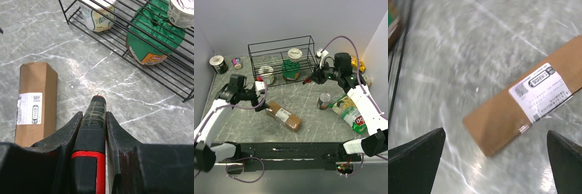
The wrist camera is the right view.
Input: Along the direction of approach, how far does the white label at (540, 90) lie ahead of the tips?
A: 19cm
B: 12cm
Output: B
Input: sideways offset the white label at (540, 90) vs gripper
A: right 6cm
B: left 6cm
Output: A
